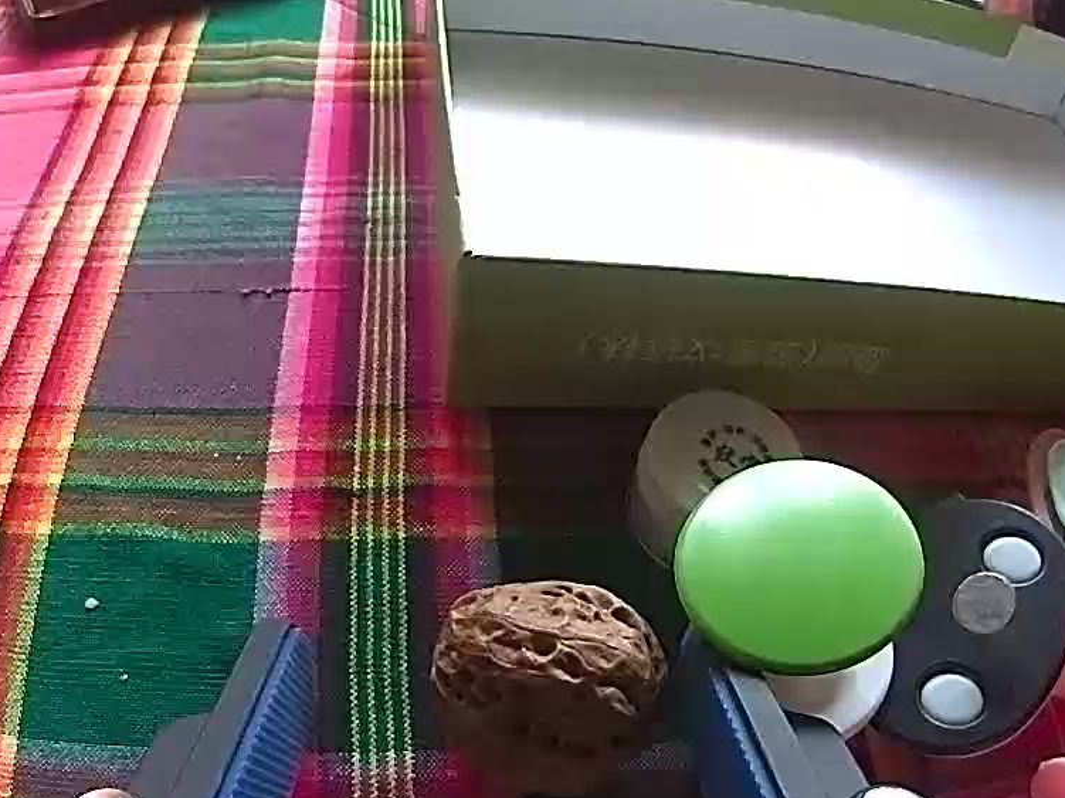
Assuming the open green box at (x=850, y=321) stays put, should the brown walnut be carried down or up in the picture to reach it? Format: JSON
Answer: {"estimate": "up"}
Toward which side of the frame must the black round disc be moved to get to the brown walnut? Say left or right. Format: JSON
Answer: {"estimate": "left"}
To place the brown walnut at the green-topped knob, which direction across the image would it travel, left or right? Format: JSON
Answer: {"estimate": "right"}
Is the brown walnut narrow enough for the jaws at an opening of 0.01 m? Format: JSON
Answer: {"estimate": false}
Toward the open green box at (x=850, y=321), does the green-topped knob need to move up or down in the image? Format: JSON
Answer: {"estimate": "up"}
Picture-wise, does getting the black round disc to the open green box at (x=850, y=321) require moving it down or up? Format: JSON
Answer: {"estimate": "up"}
